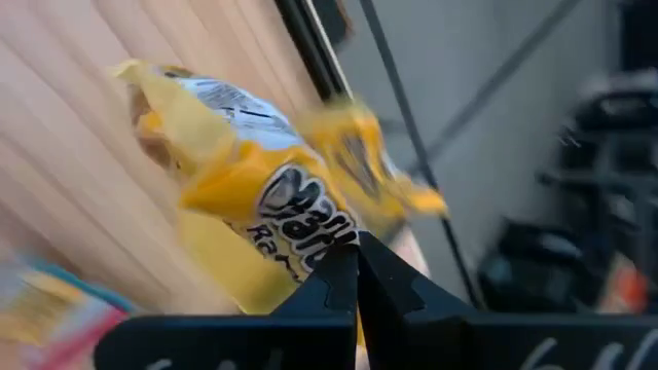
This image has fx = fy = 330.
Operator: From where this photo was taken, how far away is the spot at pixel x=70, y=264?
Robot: 9.0 in
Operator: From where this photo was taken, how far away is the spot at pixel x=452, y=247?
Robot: 83.4 in
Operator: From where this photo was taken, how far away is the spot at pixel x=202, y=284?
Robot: 11.4 in
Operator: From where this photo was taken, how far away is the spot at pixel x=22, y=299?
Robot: 7.4 in
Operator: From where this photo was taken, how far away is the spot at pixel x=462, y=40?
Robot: 77.0 in
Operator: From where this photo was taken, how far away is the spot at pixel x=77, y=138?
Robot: 8.8 in
